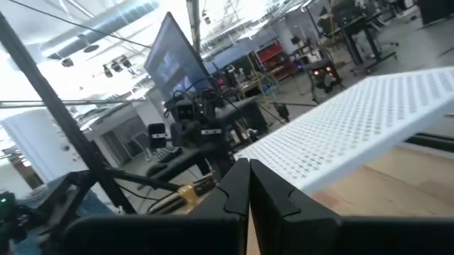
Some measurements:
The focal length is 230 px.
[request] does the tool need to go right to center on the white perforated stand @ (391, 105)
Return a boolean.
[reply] True
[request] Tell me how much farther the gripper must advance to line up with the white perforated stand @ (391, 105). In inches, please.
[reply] 7.7in.
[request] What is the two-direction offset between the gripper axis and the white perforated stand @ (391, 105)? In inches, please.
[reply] 8.0in right; 0.8in down.
